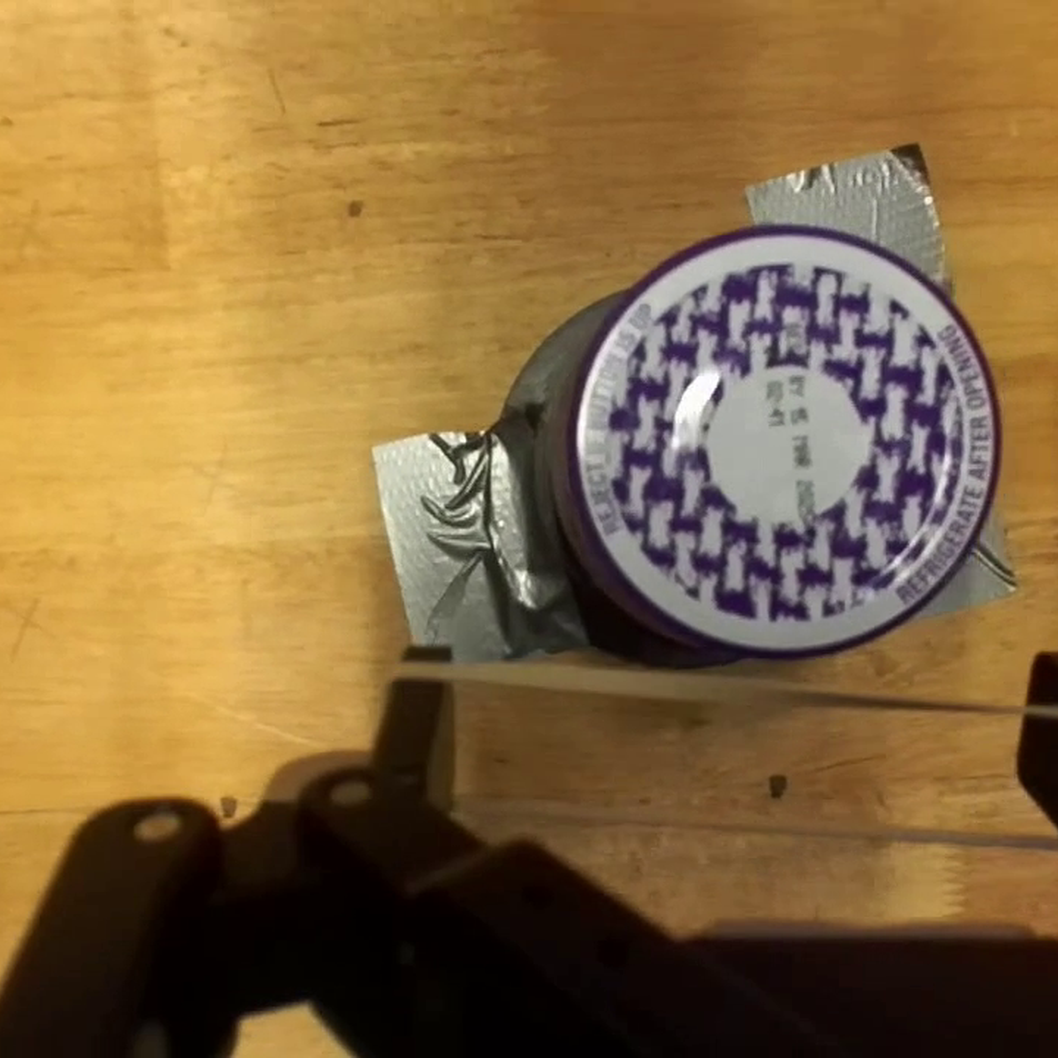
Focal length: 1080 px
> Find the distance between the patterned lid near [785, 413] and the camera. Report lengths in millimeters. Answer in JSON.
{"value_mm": 162}
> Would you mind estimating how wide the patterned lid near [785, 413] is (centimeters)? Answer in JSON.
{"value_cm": 6.4}
